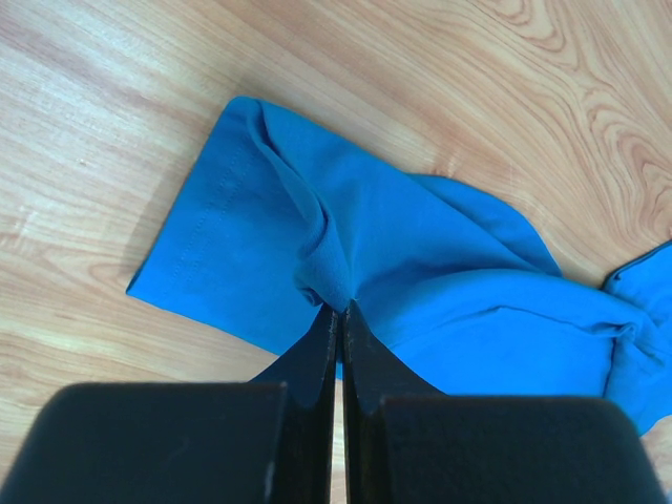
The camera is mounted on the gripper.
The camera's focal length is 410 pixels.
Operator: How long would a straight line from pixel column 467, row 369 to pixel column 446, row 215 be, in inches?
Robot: 6
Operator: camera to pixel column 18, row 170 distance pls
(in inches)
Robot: 7
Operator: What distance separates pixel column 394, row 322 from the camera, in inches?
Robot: 10
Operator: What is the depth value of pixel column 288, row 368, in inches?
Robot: 3
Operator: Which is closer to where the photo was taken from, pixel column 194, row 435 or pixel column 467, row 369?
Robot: pixel column 194, row 435
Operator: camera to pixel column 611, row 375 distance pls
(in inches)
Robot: 15
